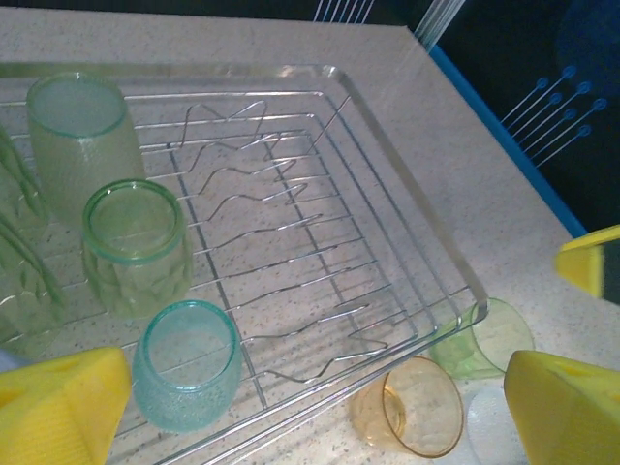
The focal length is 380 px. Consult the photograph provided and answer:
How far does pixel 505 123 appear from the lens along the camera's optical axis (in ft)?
2.364

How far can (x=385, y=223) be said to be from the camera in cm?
48.0

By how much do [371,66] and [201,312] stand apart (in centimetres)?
57.3

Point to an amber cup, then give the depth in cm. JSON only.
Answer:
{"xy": [407, 407], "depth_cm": 35.7}

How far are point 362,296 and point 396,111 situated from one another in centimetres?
34.1

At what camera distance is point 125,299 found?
270mm

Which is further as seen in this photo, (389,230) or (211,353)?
(389,230)

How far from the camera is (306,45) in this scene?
2.023 feet

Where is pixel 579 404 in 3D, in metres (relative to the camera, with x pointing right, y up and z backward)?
(0.050, -0.032, -0.068)

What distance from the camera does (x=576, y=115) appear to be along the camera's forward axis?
616mm

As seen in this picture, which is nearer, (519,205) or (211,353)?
(211,353)

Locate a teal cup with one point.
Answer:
(186, 363)

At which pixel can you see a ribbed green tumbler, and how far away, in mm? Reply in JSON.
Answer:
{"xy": [134, 247], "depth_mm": 236}

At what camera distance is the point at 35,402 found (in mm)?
65

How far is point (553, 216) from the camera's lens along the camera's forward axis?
614 mm

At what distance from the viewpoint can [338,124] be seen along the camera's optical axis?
0.545 m

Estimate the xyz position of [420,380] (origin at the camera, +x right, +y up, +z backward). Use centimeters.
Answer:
(9.9, -13.3, -33.6)

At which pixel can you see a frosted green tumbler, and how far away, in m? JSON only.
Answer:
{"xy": [76, 136], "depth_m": 0.234}

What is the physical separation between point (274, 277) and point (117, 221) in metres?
0.181

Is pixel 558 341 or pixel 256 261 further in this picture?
pixel 558 341

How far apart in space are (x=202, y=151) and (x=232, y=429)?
297 millimetres
